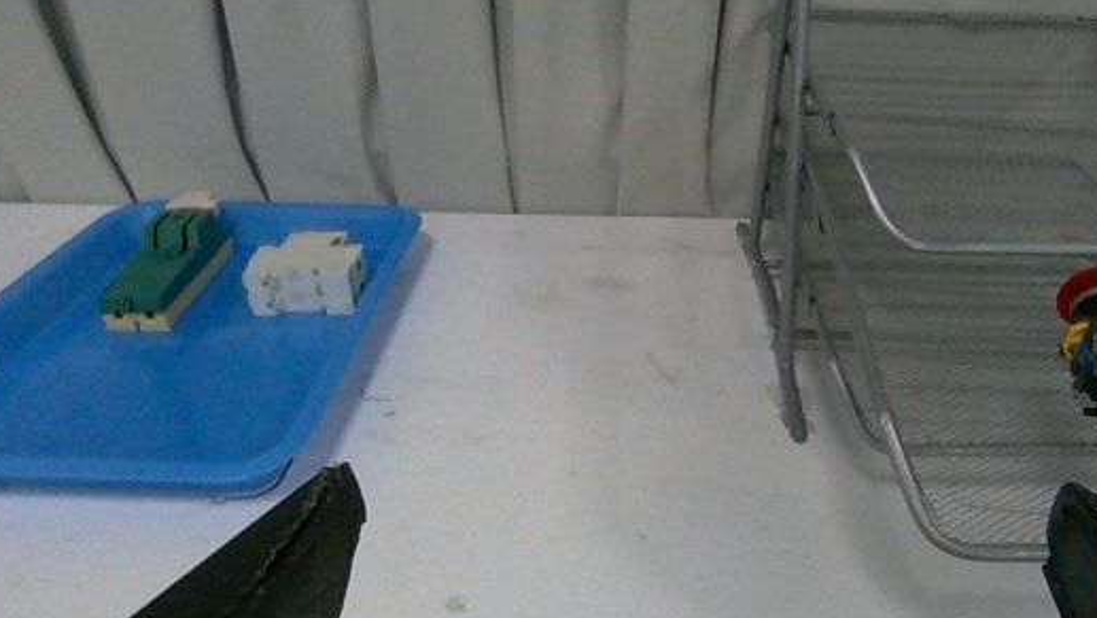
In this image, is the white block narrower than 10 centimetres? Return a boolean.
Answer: true
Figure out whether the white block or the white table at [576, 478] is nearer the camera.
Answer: white table
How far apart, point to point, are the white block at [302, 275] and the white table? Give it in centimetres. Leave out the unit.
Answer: 26.1
